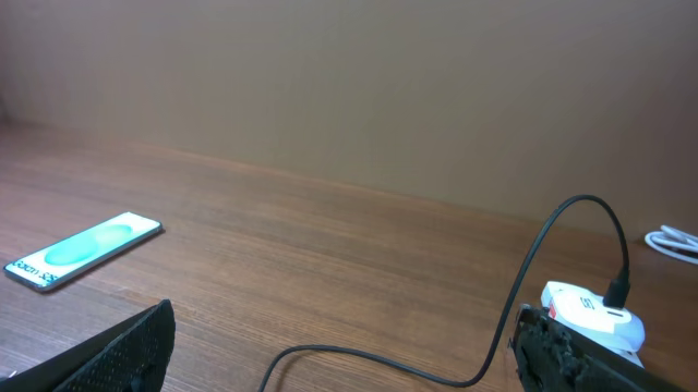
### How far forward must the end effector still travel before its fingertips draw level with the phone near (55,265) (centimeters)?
22.8 centimeters.

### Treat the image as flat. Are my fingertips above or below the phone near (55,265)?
Below.

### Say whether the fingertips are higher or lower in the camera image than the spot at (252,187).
Lower.

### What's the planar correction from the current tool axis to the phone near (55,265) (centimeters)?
Left by 30.5 centimeters, then down by 14.7 centimeters.

